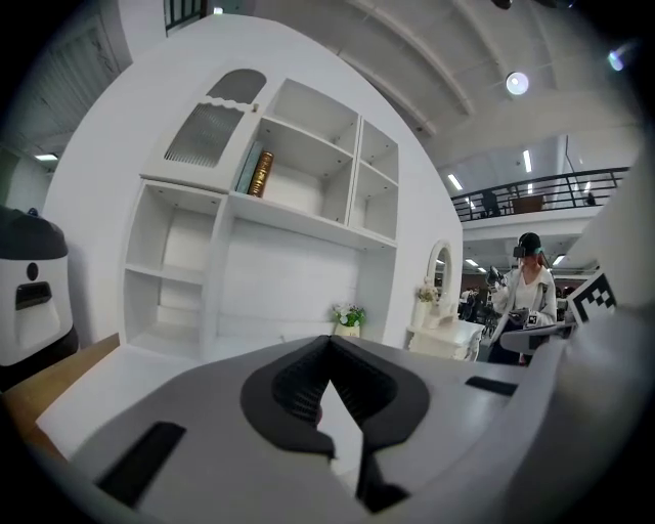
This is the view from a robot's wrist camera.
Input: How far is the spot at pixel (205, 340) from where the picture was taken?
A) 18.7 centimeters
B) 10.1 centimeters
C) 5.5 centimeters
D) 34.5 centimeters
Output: D
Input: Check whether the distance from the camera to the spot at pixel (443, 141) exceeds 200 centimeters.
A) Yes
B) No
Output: A
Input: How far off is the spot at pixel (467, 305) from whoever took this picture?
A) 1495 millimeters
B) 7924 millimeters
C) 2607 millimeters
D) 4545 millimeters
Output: D
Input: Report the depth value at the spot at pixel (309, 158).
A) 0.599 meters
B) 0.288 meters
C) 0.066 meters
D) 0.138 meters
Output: A
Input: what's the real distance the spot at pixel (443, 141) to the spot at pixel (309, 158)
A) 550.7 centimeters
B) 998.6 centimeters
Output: A
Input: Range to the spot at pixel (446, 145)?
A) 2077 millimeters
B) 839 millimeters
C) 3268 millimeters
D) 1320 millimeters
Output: C
